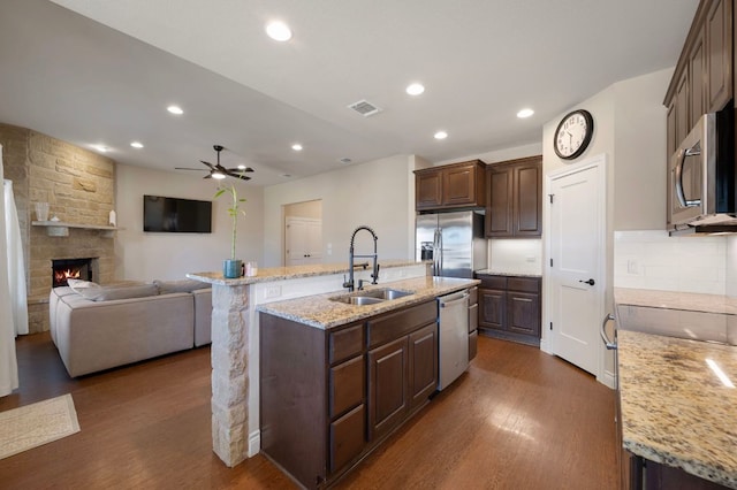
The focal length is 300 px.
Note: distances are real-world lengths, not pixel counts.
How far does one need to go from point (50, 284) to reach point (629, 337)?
22.1 feet

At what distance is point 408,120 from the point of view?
3484mm

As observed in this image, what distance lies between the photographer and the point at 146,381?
2.79m

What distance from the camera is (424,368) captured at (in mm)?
2293

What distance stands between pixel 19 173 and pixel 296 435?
18.1 ft

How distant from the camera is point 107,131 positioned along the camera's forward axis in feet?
13.5

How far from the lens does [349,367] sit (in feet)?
5.39

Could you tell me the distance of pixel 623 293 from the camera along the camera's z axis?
7.61ft

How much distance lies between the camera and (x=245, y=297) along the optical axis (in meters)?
1.83

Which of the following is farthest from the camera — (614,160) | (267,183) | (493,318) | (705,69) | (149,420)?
(267,183)

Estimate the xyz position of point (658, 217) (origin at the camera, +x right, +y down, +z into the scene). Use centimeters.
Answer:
(242, -23, 247)

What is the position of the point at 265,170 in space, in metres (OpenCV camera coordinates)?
(-2.15, -1.55, 6.16)

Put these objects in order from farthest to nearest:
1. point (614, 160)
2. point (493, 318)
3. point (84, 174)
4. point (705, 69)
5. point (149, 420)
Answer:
point (84, 174) → point (493, 318) → point (614, 160) → point (149, 420) → point (705, 69)

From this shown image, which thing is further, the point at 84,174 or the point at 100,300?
the point at 84,174

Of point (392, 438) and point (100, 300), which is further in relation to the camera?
point (100, 300)

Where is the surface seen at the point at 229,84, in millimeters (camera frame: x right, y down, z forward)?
(-1334, -1545, 2838)

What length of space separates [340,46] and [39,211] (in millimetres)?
5108

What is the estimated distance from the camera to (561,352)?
132 inches

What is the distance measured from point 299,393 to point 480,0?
250 cm

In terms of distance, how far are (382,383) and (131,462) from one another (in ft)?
5.23

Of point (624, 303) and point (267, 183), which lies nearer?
point (624, 303)

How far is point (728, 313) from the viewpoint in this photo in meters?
1.56

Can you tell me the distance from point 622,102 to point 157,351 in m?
5.21
